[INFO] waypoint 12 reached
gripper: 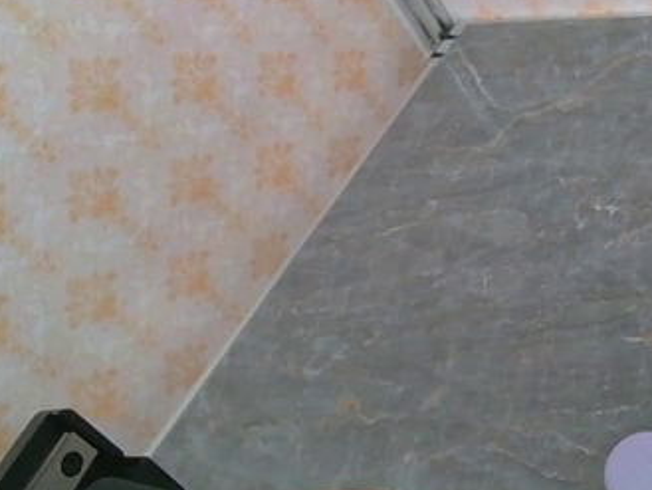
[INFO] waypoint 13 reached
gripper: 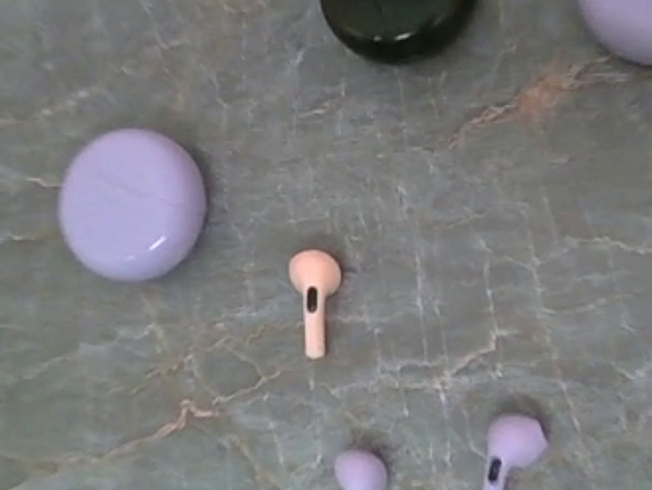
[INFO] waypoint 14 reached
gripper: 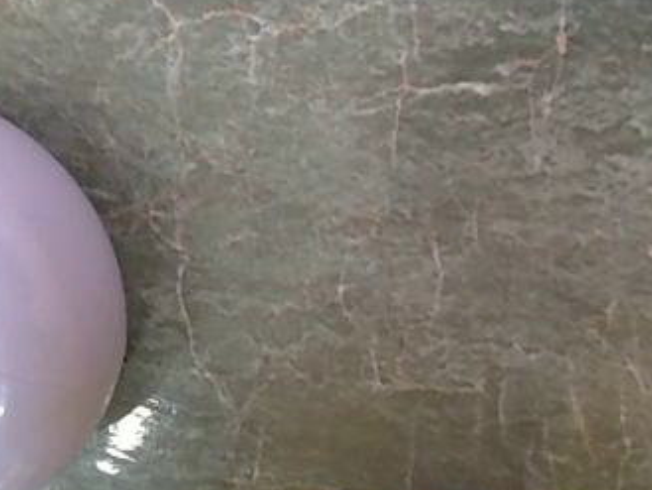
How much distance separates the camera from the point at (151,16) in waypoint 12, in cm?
72.7 centimeters.
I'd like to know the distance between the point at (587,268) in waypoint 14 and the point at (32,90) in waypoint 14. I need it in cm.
6.7 centimeters.
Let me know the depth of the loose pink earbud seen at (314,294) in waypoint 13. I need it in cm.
23.6 centimeters.
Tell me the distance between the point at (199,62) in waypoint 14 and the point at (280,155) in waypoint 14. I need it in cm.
1.4 centimeters.
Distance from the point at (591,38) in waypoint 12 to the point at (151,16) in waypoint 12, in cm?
40.3 centimeters.
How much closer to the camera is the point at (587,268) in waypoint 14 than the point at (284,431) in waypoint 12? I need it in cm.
53.8 centimeters.
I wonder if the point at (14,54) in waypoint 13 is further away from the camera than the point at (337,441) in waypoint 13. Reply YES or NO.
YES.
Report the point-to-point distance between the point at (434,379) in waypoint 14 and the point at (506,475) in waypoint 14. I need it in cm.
1.4 centimeters.
